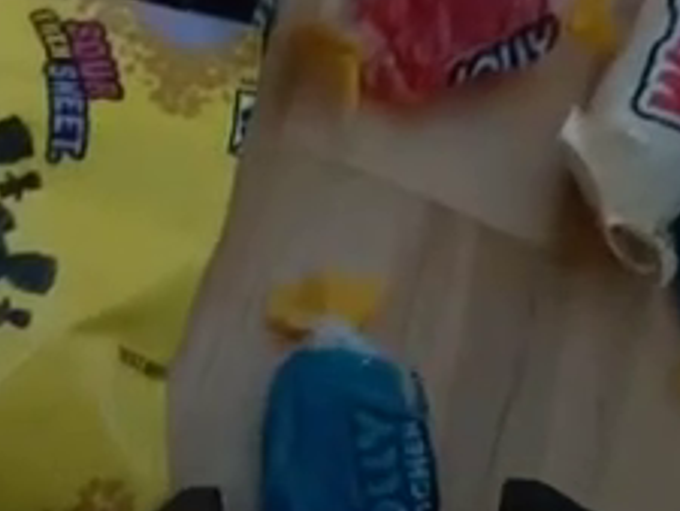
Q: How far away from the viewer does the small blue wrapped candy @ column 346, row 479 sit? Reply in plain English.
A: The depth of the small blue wrapped candy @ column 346, row 479 is 10.9 centimetres.
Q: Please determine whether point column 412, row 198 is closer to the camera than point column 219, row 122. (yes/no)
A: no
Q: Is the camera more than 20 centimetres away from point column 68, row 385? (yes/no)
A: no
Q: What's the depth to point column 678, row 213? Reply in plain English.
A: The camera sees point column 678, row 213 at a depth of 13.8 centimetres.
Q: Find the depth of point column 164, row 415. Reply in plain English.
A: The distance between the lens and point column 164, row 415 is 11.2 centimetres.
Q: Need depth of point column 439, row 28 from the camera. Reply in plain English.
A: The image puts point column 439, row 28 at a depth of 13.5 centimetres.
